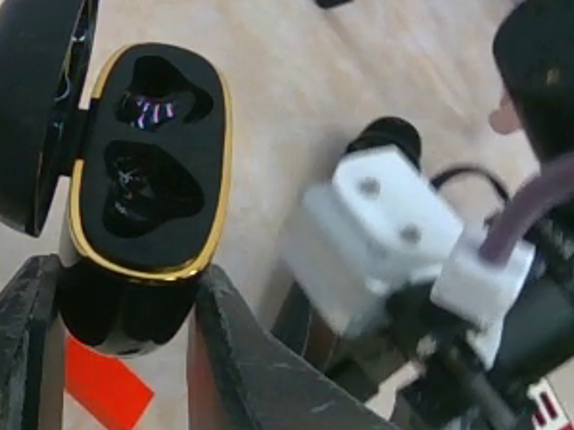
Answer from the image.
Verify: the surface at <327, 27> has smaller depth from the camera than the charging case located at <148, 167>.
No.
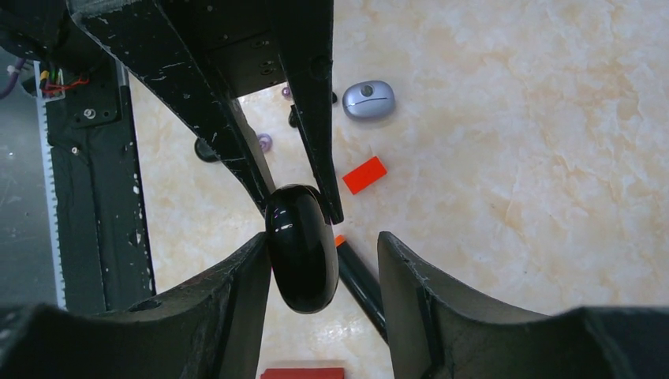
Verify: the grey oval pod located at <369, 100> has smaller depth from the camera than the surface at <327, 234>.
No.
